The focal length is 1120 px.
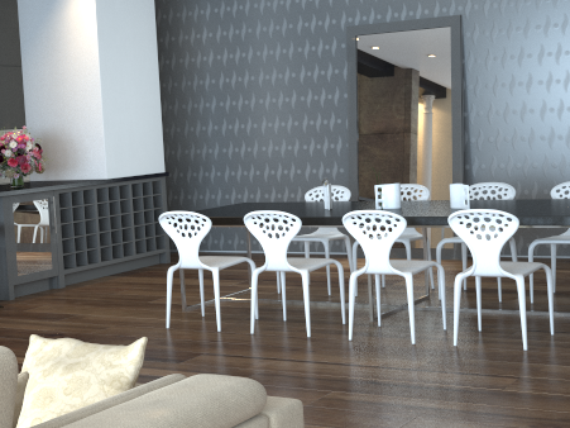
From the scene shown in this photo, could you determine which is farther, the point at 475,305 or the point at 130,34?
the point at 130,34

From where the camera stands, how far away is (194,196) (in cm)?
1235

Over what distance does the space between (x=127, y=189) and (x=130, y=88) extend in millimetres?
994

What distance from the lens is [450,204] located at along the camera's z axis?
7.85 m

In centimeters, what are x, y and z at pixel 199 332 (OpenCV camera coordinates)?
(-59, 81, 765)

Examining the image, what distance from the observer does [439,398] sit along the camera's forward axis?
5.59 m

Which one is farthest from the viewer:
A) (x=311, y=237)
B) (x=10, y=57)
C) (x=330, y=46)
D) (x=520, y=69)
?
(x=10, y=57)

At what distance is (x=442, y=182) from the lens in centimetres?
1069

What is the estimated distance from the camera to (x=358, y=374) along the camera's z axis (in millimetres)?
6187

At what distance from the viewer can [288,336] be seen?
7.35 meters

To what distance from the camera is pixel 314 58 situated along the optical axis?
37.5ft

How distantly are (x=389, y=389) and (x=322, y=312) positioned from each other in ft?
7.84

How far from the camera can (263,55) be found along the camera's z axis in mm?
11716

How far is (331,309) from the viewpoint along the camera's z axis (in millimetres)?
8268

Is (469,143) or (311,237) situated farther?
(469,143)

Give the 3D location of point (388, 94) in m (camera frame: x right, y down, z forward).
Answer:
(1.01, -1.17, 10.96)

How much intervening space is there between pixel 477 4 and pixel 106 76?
140 inches

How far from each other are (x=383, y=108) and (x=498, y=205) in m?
3.36

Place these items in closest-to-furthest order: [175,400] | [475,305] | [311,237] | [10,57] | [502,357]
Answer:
1. [175,400]
2. [502,357]
3. [475,305]
4. [311,237]
5. [10,57]

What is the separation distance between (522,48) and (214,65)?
3408mm

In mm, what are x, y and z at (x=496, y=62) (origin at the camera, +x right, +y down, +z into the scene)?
(1963, -1407, 10467)

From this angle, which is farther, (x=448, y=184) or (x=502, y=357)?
(x=448, y=184)

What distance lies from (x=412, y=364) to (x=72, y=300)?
389cm
